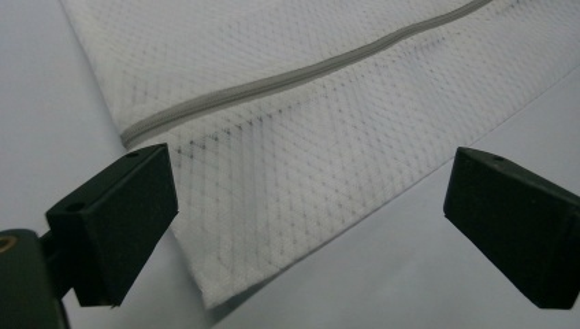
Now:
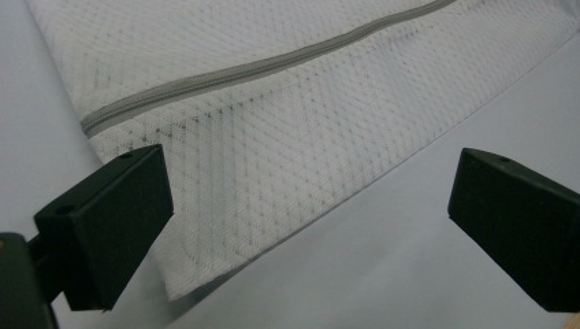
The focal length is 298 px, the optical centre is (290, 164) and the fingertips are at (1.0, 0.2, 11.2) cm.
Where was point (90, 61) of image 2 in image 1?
[128, 77]
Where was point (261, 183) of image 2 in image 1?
[292, 193]
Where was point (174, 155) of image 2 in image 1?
[207, 166]
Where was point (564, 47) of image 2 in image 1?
out of view
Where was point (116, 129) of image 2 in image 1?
[153, 141]
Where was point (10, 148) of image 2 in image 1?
[57, 161]
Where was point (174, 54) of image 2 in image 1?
[205, 68]
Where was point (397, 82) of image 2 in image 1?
[425, 91]
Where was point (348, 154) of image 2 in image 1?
[377, 164]
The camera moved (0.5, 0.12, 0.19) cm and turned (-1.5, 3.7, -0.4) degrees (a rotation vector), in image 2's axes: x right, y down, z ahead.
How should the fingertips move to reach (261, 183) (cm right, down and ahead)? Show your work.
Same point in image 1: (292, 193)
Lens distortion: small, but the parallax is too slight for a reliable depth
Depth ~ 14.1 cm
Right of the camera = (x - centre x) * depth / focal length = (261 - 290) * 14.1 / 298 = -1.4 cm
Down from the camera = (y - centre y) * depth / focal length = (183 - 164) * 14.1 / 298 = 0.9 cm
From the fingertips = (right, down, depth) - fingertips = (-1.4, 0.9, 14.1) - (1.0, 0.2, 11.2) = (-2.4, 0.7, 2.9) cm
Between the fingers? no
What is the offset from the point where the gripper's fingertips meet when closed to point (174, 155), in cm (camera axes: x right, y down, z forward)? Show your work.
Same point in image 1: (207, 166)
Lens distortion: small
Corrected for the turn = (207, 166) rotated by (1.5, -3.7, 0.4) degrees = (186, 157)
Shift in x = 186 - 174 = 12 px
Pixels from centre = 186 - 290 = -104 px
Depth = (focal length * move right - pixels from centre * move ahead) / shift = (298 * 0.5 - (-104) * 0.19) / 12 = (149 - (-19.76)) / 12 = 168.76 / 12 = 14.1 cm
Right of the camera = (x - centre x) * depth / focal length = (174 - 290) * 14.1 / 298 = -5.5 cm
Down from the camera = (y - centre y) * depth / focal length = (155 - 164) * 14.1 / 298 = -0.4 cm
From the fingertips = (right, down, depth) - fingertips = (-5.5, -0.4, 14.1) - (1.0, 0.2, 11.2) = (-6.5, -0.6, 2.9) cm
Between the fingers? no
